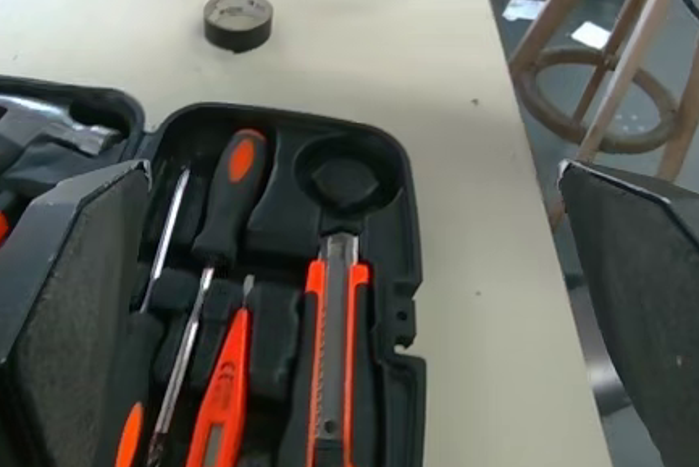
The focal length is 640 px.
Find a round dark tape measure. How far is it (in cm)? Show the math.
Position in the image: (238, 18)
Opposite edges: (204, 22), (272, 22)
Apparent size = 272 - 204 = 68 px
Real size ≈ 4.7 cm
Distance = focal length · real size / apparent size = 640 · 4.7 / 68 = 44.2 cm
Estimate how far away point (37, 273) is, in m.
0.07
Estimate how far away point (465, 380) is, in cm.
26.9
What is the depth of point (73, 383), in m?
0.07
